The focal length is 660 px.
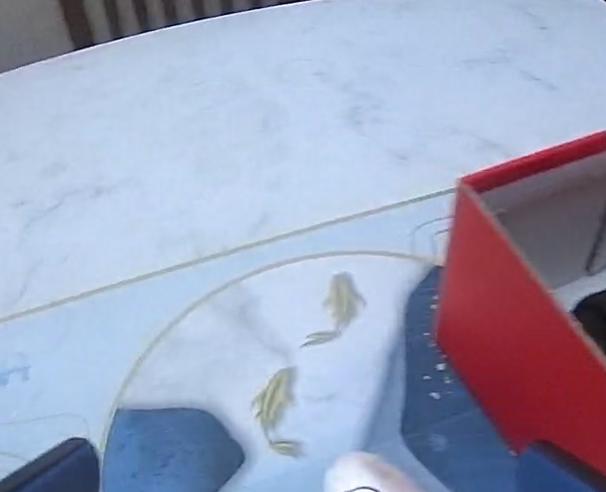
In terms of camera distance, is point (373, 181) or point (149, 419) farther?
point (373, 181)

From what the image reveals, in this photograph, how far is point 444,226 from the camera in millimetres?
380

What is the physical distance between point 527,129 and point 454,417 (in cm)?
23.3

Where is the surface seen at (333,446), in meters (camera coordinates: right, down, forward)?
(0.013, 0.090, 0.291)

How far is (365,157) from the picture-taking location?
42.6 centimetres

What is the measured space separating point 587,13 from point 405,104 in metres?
0.25

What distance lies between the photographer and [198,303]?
13.89 inches

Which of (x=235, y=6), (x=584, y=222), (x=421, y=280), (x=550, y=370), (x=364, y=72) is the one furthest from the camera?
(x=235, y=6)

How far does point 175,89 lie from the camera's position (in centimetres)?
49.6

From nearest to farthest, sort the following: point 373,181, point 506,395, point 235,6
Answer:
point 506,395
point 373,181
point 235,6

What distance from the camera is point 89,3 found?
1.07m

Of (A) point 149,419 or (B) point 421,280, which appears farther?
(B) point 421,280

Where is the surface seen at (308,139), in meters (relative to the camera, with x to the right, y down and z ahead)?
(0.003, -0.071, 0.441)

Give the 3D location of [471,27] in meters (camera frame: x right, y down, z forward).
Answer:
(0.143, -0.190, 0.542)

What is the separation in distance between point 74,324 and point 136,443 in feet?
0.28

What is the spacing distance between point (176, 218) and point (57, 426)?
0.15m

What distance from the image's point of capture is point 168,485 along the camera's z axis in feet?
0.93

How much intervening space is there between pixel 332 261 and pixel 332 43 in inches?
9.36

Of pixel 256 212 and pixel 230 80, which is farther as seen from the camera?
pixel 230 80

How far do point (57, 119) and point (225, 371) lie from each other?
27.3cm

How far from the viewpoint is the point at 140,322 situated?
0.35 m

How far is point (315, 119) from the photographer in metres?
0.46

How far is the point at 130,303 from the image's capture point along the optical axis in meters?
0.35
